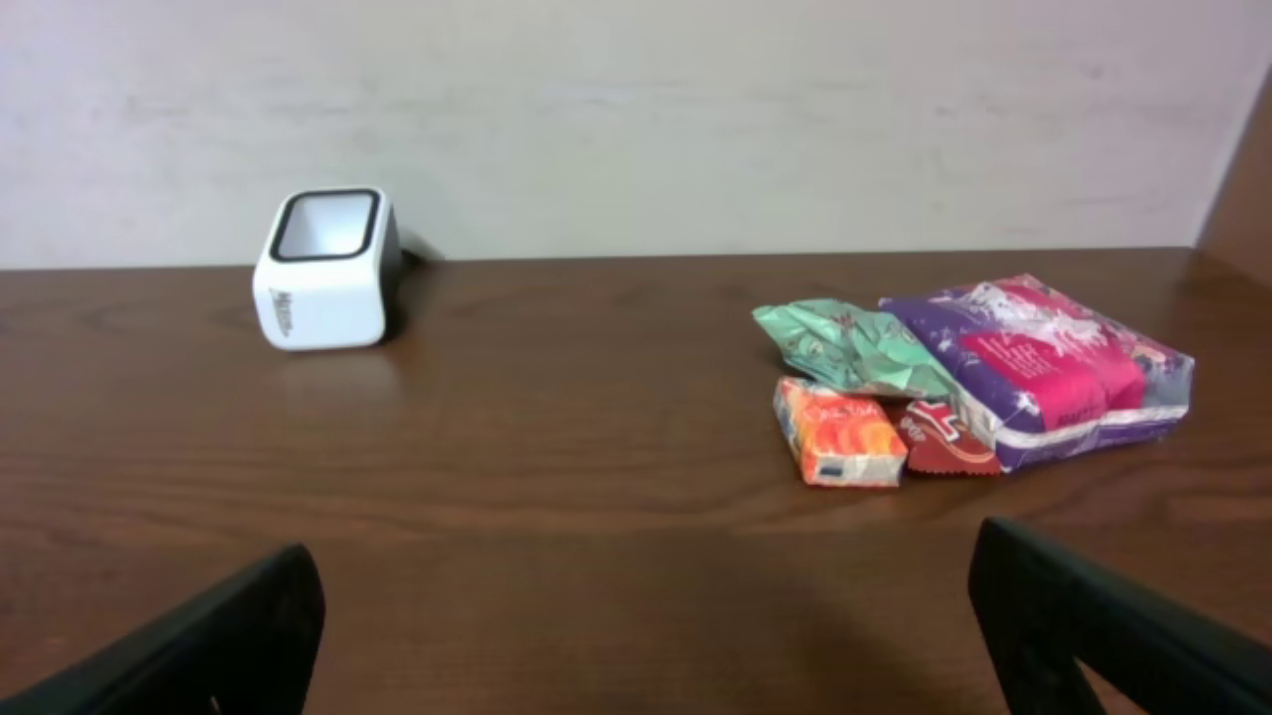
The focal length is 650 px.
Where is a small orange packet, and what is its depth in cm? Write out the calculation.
Pixel: (837, 428)
Edges: (780, 424), (903, 459)
Size in pixels = sqrt((903 - 780)^2 + (459 - 424)^2) = 128 px
Actual size ≈ 6.8 cm
Distance = focal length * actual size / size in pixels = 650 * 6.8 / 128 = 34.5 cm
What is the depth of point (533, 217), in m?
0.59
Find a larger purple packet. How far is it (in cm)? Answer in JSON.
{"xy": [1076, 386], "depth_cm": 33.3}
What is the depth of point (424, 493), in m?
0.35
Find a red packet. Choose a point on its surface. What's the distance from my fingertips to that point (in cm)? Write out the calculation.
Where the fingertips would meet: at (628, 591), depth ≈ 9.5 cm
Red packet: at (947, 453), depth ≈ 33.8 cm
Ahead = object depth - fingertip depth = 33.8 - 9.5 = 24.3 cm
Right of the fingertips ≈ 16.7 cm
Down from the fingertips ≈ 1.7 cm
Straight-line distance = sqrt(ahead^2 + right^2 + down^2) = sqrt(24.3^2 + 16.7^2 + 1.7^2) = 29.5 cm
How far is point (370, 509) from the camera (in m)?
0.34
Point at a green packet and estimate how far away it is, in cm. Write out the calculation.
Pixel: (845, 344)
Edges: (762, 326), (947, 372)
Size in pixels = sqrt((947 - 762)^2 + (372 - 326)^2) = 191 px
Actual size ≈ 10.7 cm
Distance = focal length * actual size / size in pixels = 650 * 10.7 / 191 = 36.4 cm
